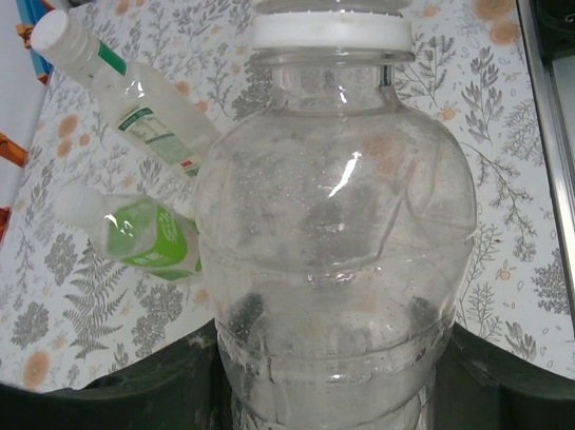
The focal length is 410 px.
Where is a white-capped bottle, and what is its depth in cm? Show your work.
Position in the image: (134, 231)
Opposite edges: (119, 260), (143, 195)
Size in pixels = sqrt((143 - 119)**2 + (260 - 195)**2) = 69 px
Physical size ~ 6.0 cm
Distance = focal length * physical size / size in pixels = 410 * 6.0 / 69 = 35.7 cm
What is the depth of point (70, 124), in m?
0.620
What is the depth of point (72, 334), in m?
0.487
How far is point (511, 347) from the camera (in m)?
0.325
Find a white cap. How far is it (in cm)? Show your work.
Position in the image: (78, 204)
Opposite edges: (71, 224), (88, 187)
Size in pixels = sqrt((88 - 71)**2 + (224 - 187)**2) = 41 px
Physical size ~ 3.1 cm
Distance = focal length * physical size / size in pixels = 410 * 3.1 / 41 = 31.0 cm
